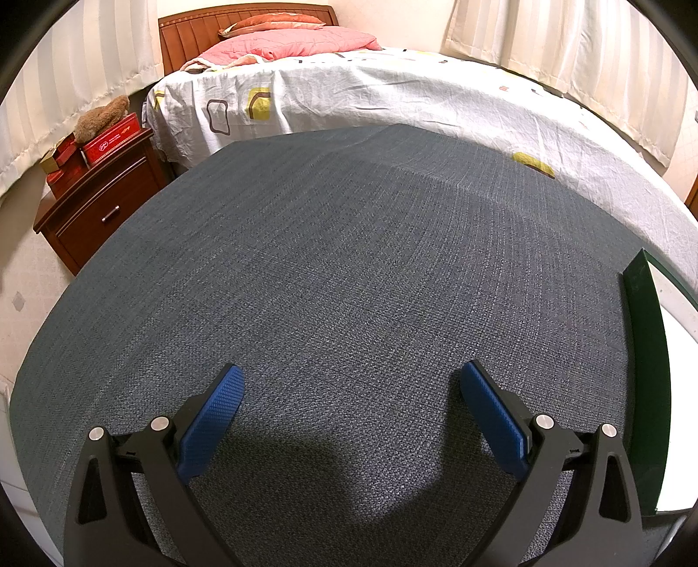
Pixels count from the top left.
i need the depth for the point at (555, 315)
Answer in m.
0.131 m from the camera.

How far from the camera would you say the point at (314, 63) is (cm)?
Around 39.0 cm.

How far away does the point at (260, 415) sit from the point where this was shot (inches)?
Around 4.0 in.

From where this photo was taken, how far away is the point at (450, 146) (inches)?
Depth: 11.3 in.

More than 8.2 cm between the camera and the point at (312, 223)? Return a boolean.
true

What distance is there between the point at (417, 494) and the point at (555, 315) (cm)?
About 13.0 cm.

